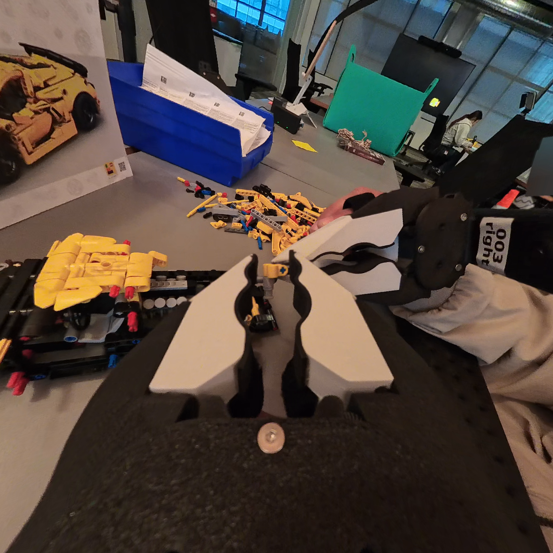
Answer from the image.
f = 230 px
the person seen at (460, 128) range from camera:
3.775 m
Euclidean the person seen at (460, 128)–the spot at pixel (423, 79):
1.294 m
3D distance between the green bag seen at (374, 110) and the spot at pixel (162, 190):
1.131 m
the green bag seen at (374, 110) z-depth:
1.067 m
